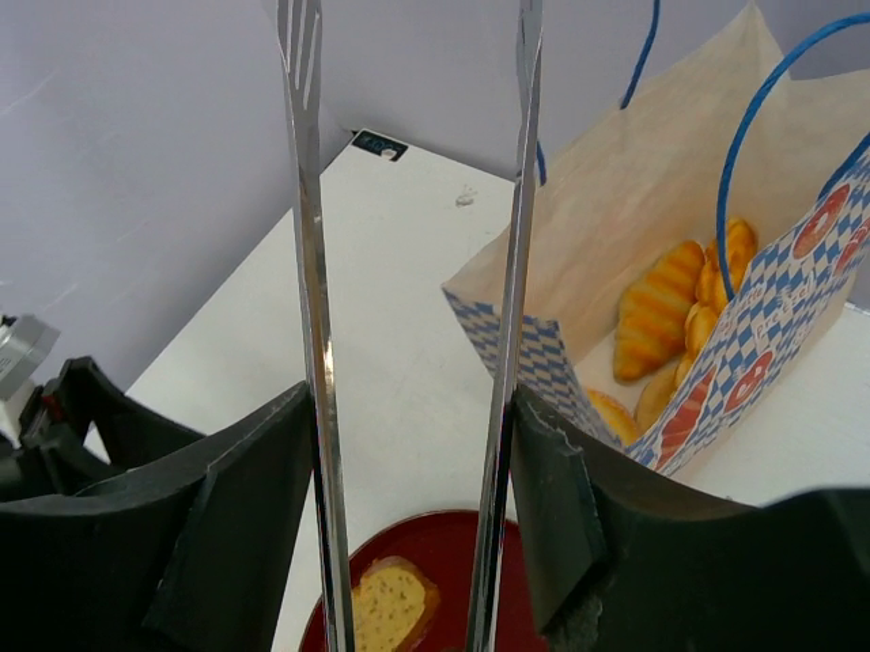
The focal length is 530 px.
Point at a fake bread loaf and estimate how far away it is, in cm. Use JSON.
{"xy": [657, 302], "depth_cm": 50.2}
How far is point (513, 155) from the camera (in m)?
0.673
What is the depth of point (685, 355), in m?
0.458
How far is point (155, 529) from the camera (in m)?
0.063
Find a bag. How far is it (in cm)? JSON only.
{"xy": [630, 190], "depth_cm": 41.9}
